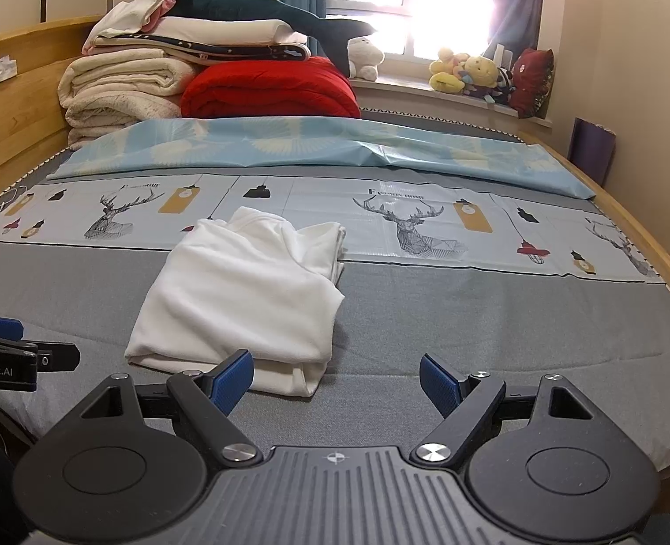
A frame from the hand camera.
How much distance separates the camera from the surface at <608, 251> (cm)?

Roughly 58.7 cm from the viewpoint.

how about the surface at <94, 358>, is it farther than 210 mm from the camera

yes

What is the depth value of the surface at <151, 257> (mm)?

About 474 mm.

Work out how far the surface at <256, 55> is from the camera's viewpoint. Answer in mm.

878 mm.

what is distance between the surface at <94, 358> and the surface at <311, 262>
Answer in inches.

The distance is about 11.8 in.

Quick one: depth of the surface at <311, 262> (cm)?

I'd estimate 39.9 cm.

